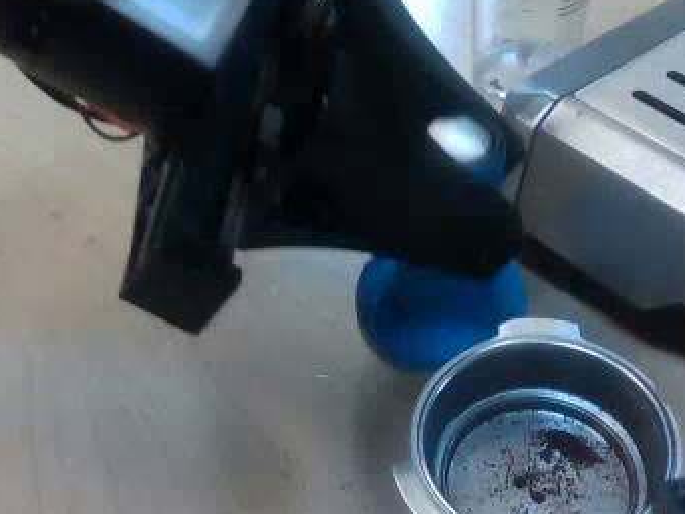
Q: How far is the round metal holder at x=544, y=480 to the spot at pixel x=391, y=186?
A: 8.0 cm
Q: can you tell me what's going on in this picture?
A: a black gripper hangs over a light tabletop with a round metal coffee filter holder, a blue rounded object and part of a silver machine in view.
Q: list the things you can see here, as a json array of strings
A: ["black gripper", "round metal filter holder", "dark coffee-like residue", "blue rounded object", "silver machine", "clear container", "light tabletop"]
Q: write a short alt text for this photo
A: a black robotic gripper above a pale table beside a metal filter basket with dark grounds in it.
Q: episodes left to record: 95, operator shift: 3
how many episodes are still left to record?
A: 95 episodes
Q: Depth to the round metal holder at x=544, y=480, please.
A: 28.7 cm
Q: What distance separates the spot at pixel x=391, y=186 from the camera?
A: 30.5 cm
